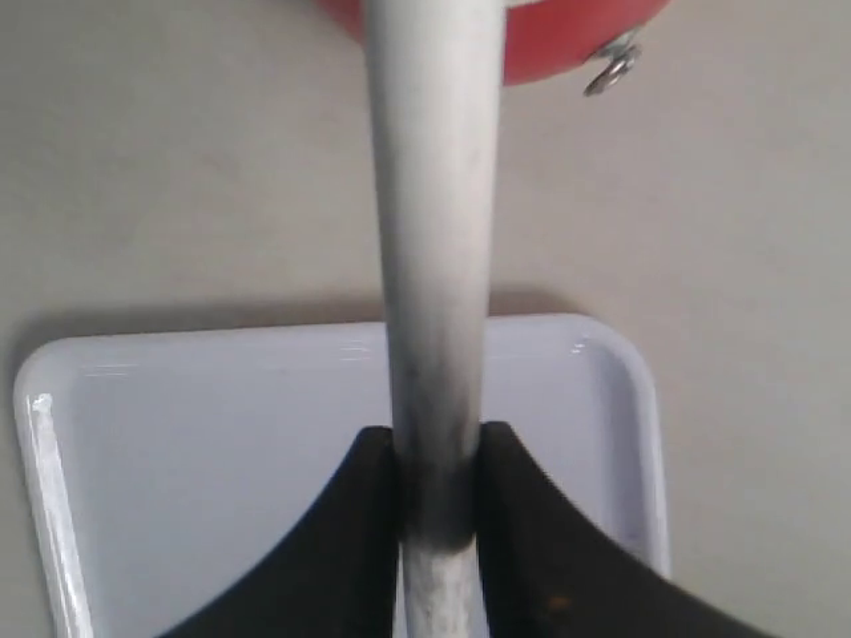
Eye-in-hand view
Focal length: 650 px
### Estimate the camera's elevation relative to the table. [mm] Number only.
246

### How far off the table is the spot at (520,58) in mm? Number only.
66

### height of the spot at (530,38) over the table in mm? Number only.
75

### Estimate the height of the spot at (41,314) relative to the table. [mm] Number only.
0

